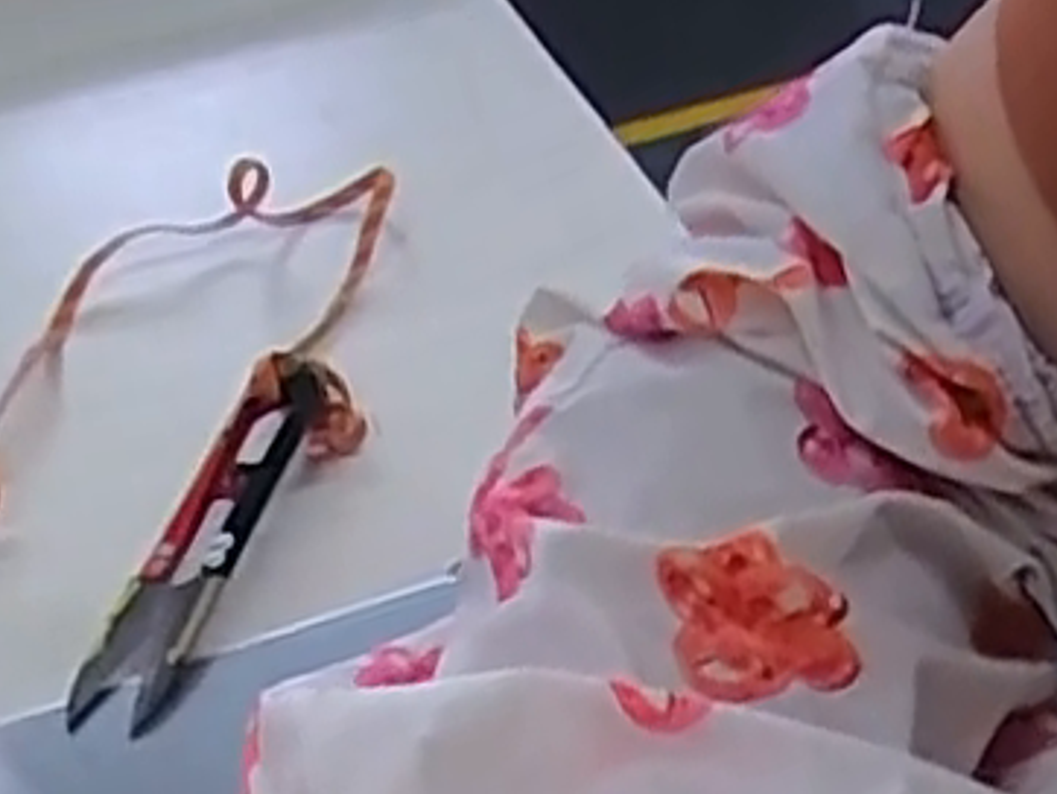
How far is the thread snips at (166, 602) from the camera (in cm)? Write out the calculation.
Opposite edges: (303, 361), (71, 733)
Real size ≈ 9.5 cm
Size in the image = √((303 - 71)² + (733 - 361)²) = 438 px
Focal length ≈ 1740 px
Depth = focal length · real size / size in the image = 1740 · 9.5 / 438 = 37.7 cm
